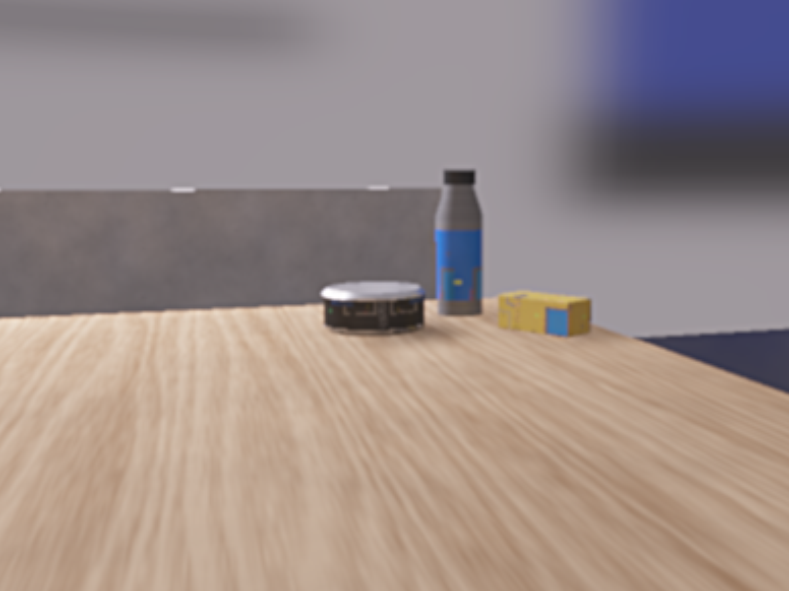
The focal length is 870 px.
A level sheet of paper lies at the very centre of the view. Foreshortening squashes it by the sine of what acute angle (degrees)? 7
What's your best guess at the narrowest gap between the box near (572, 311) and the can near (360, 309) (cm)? 6.2
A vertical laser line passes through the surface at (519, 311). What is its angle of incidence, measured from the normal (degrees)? 90
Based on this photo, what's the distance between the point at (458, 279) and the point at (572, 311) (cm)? 14.1
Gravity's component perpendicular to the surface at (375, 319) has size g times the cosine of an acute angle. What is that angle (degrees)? 90
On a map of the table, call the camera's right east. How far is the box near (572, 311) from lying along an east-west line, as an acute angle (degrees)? 49
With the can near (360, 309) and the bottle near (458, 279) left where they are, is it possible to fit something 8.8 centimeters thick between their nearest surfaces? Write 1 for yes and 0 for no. 0
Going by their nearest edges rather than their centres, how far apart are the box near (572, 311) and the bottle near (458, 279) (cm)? 5.9
